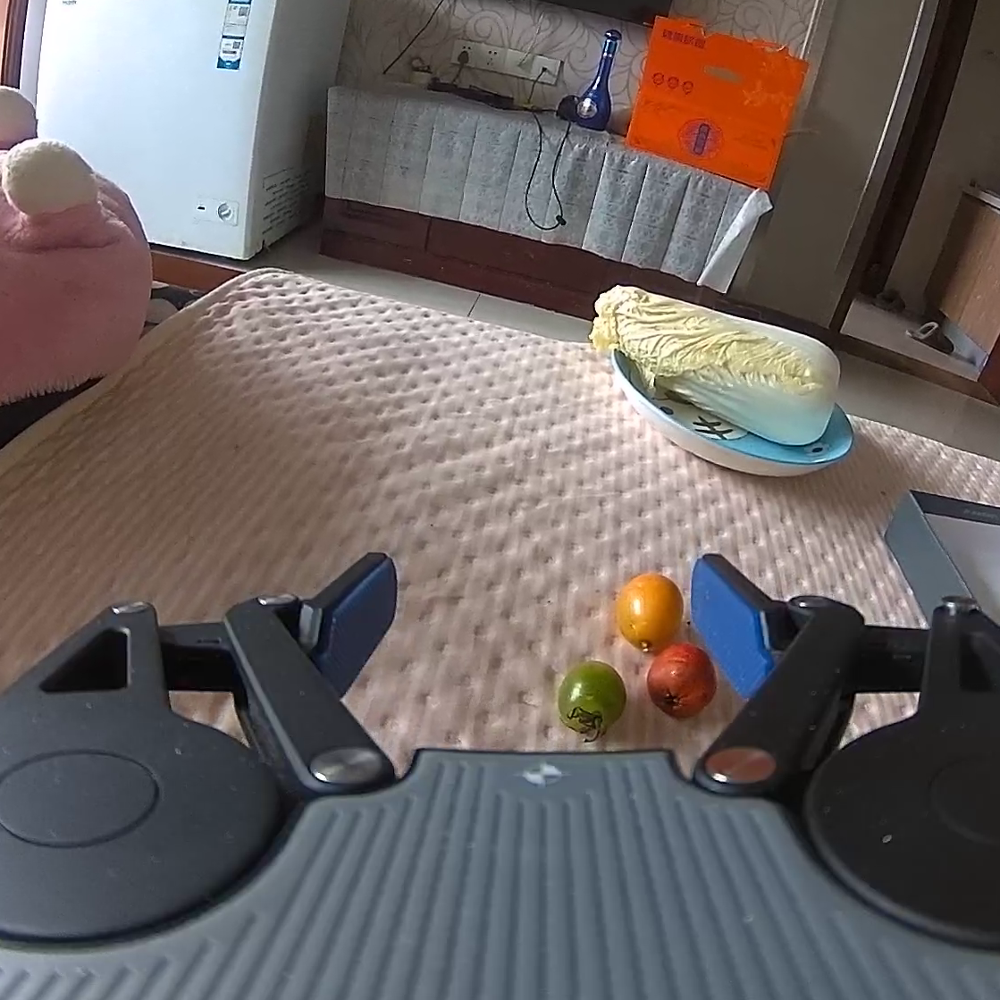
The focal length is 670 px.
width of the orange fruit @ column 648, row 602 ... 0.034 m
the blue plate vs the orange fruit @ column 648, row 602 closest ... the orange fruit
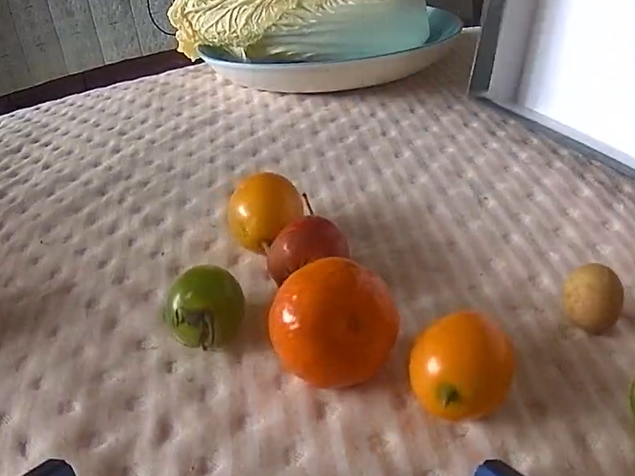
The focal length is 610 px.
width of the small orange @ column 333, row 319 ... 0.039 m
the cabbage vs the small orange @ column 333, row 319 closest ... the small orange
